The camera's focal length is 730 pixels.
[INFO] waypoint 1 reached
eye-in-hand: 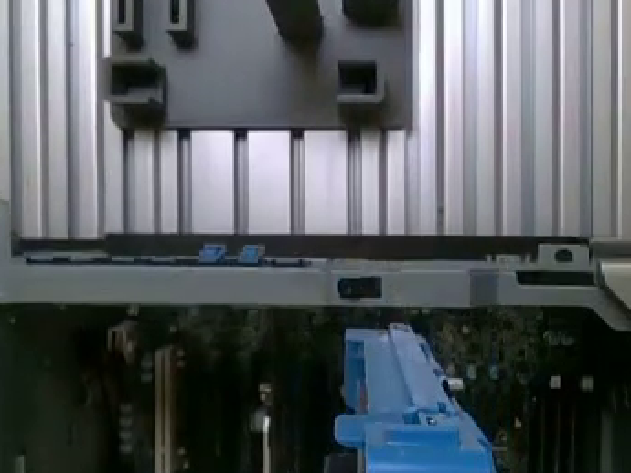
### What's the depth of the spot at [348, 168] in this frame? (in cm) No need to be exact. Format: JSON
{"result_cm": 50}

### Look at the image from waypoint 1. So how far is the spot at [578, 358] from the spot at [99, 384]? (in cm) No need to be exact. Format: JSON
{"result_cm": 31}

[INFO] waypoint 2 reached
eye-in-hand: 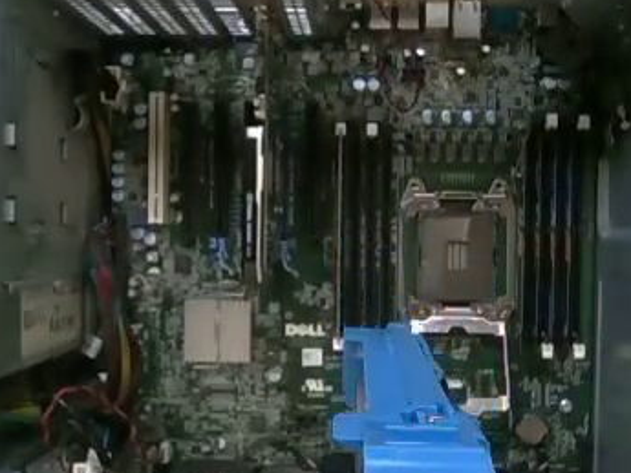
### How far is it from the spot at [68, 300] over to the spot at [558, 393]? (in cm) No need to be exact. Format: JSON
{"result_cm": 32}

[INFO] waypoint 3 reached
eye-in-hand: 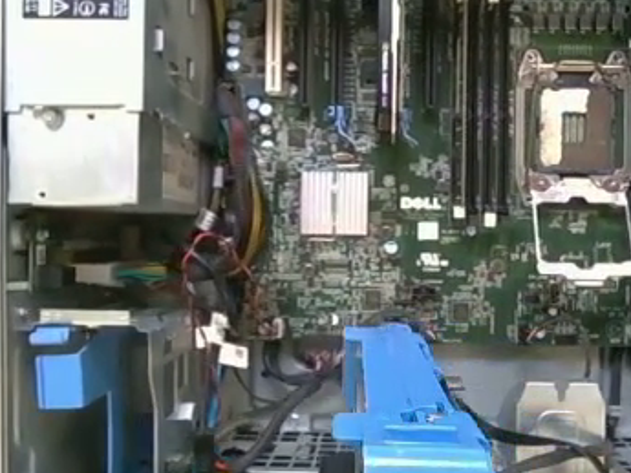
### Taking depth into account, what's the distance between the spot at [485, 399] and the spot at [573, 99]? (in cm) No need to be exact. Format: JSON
{"result_cm": 21}

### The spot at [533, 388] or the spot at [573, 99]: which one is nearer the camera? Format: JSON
{"result": "spot at [533, 388]"}

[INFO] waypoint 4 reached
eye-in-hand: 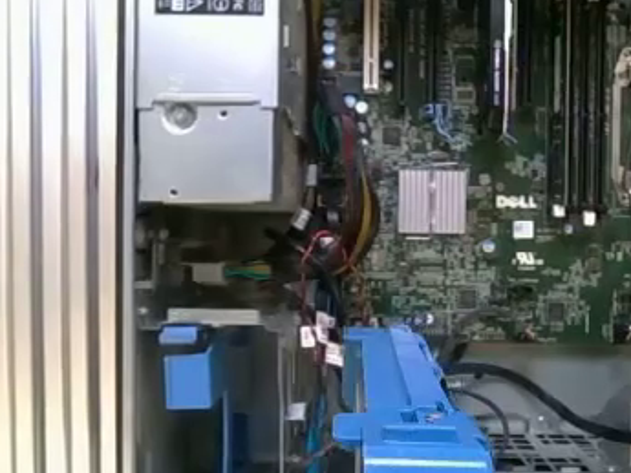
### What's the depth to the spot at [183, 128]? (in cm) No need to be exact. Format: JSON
{"result_cm": 34}

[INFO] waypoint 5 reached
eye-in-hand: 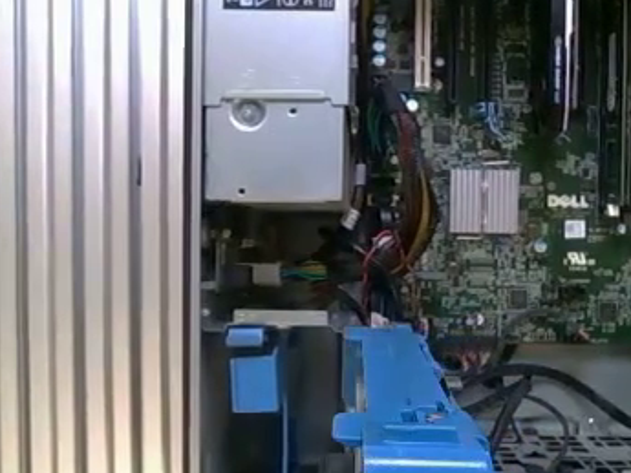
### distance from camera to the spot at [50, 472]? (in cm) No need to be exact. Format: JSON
{"result_cm": 51}

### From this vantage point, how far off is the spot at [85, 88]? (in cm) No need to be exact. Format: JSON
{"result_cm": 52}

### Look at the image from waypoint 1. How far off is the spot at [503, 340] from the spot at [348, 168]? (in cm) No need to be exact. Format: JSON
{"result_cm": 16}

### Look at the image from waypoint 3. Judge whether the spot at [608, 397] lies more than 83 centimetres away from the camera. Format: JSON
{"result": false}

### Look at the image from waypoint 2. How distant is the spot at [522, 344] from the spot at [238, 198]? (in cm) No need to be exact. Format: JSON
{"result_cm": 21}

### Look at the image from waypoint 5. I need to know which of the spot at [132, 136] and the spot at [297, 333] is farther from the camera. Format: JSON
{"result": "spot at [132, 136]"}

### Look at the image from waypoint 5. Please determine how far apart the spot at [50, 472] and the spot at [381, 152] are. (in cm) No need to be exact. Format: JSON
{"result_cm": 32}

